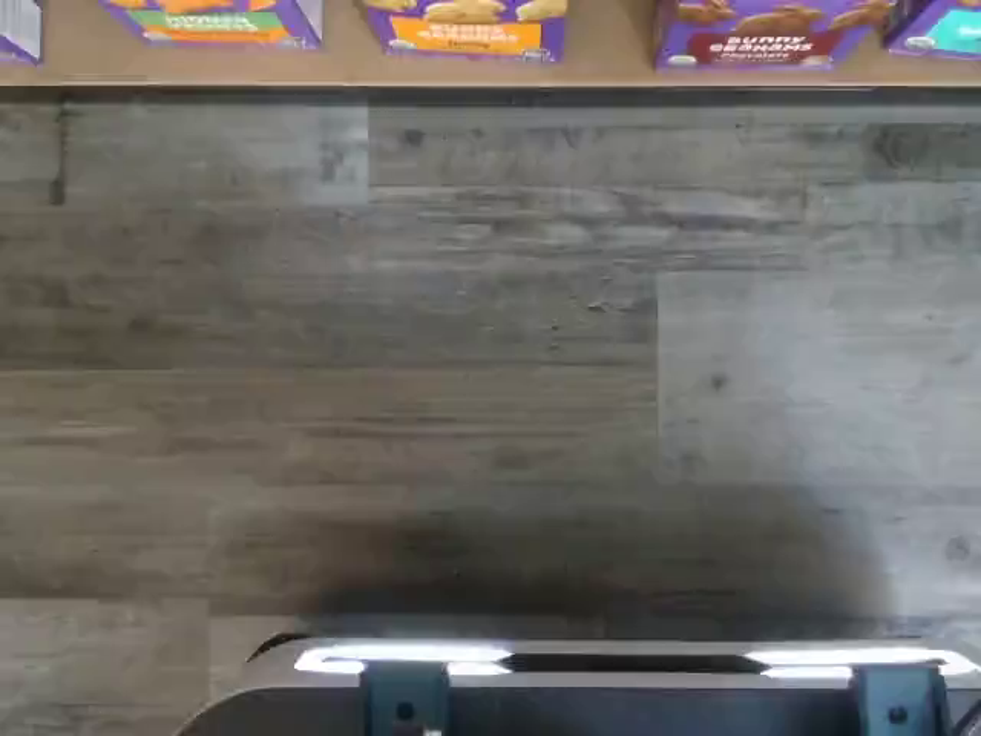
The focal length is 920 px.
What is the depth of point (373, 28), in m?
0.671
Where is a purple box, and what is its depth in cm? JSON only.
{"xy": [479, 29], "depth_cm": 65.5}
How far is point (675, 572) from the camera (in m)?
0.791
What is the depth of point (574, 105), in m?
0.791
